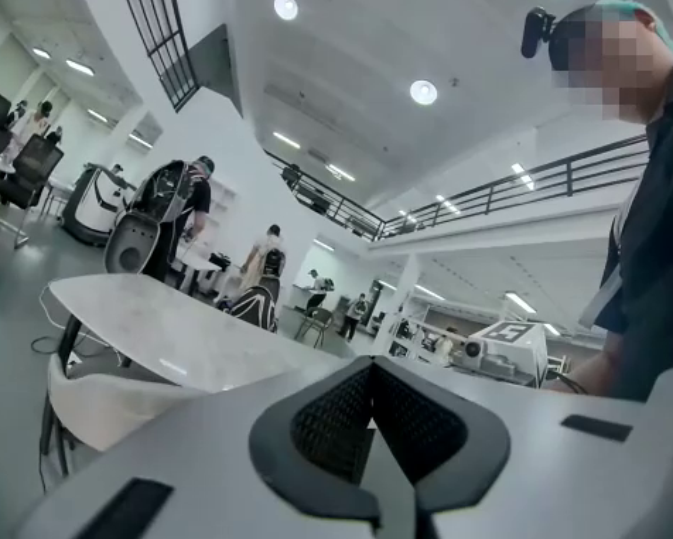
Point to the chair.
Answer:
(101, 396)

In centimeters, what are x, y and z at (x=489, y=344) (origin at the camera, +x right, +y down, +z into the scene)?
(16.9, 8.9, 19.8)

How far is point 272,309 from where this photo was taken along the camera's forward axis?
1.61 m

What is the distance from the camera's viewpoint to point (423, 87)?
9.015 feet

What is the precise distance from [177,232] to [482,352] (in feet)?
5.91

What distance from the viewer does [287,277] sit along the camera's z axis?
439.5cm

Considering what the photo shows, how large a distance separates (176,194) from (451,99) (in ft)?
16.00

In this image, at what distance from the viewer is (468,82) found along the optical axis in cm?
261.7

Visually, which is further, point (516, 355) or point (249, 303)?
point (249, 303)

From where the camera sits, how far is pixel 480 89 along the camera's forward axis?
260.4 cm

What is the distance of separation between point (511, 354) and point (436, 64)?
490.7 cm

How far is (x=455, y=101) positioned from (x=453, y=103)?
0.09 m

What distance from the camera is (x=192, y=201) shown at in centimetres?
141.5

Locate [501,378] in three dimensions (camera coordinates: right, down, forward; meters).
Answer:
(0.159, 0.114, 0.165)

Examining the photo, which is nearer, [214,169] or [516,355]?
[516,355]

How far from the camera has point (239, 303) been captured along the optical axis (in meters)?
1.63

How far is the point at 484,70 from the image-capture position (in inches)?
87.57
